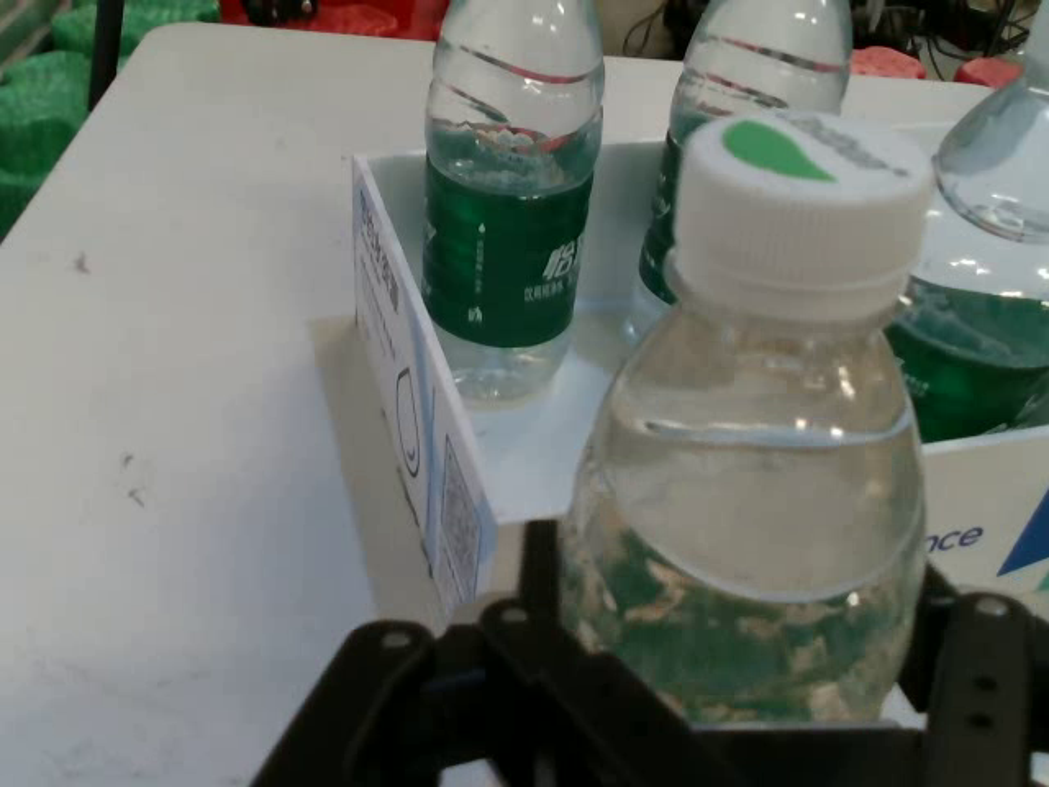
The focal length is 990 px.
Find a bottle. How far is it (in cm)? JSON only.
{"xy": [518, 66], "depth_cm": 30.5}
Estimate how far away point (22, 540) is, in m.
0.327
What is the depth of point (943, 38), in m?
2.354
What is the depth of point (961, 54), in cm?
232.3
